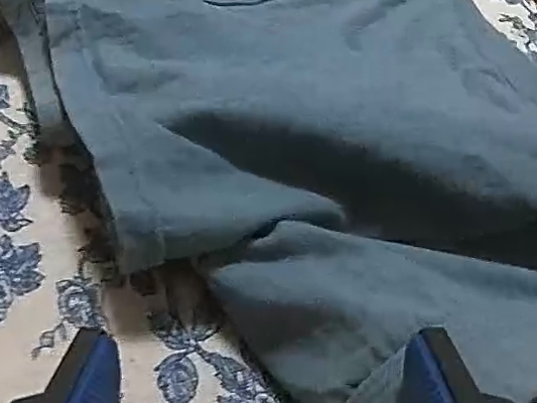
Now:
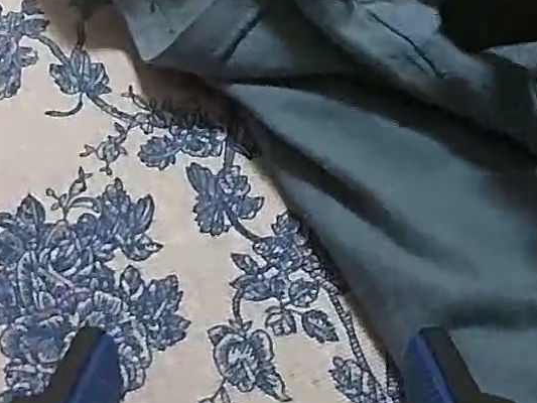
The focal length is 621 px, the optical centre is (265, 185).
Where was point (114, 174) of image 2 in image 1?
[2, 169]
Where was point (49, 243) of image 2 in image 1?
out of view
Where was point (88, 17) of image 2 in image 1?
out of view
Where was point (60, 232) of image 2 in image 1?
out of view
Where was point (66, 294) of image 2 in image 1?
out of view
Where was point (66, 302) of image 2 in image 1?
out of view
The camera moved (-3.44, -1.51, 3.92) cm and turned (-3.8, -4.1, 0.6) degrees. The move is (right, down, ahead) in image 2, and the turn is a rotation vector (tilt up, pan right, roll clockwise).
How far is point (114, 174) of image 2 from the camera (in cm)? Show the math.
Match in image 1: (2, 169)
Lens distortion: too large to triangulate
Estimated depth ≈ 16.1 cm
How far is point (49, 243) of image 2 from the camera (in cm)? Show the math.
Match in image 1: out of view, so can't triangulate
Estimated depth ≈ 14.4 cm
